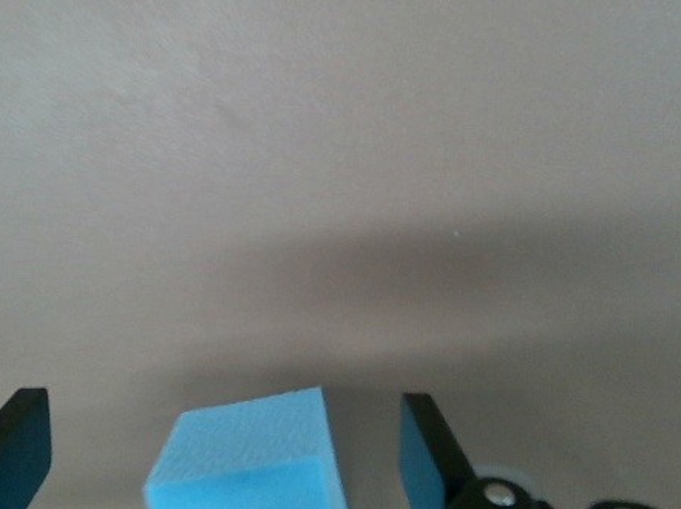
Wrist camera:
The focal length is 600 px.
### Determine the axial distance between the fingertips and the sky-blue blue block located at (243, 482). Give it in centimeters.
Something like 1.4 cm.

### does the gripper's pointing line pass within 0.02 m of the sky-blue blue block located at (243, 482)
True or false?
false

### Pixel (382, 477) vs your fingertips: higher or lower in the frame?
Pixel (382, 477) is lower in the frame.

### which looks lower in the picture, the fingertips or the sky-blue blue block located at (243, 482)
In the picture, the sky-blue blue block located at (243, 482) appears lower than the fingertips.

